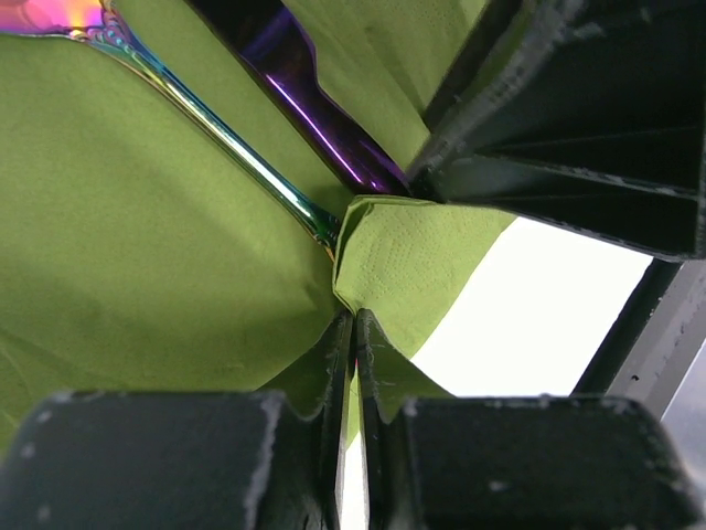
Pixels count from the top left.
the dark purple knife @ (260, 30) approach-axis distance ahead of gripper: 0.035 m
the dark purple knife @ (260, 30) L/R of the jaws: Left
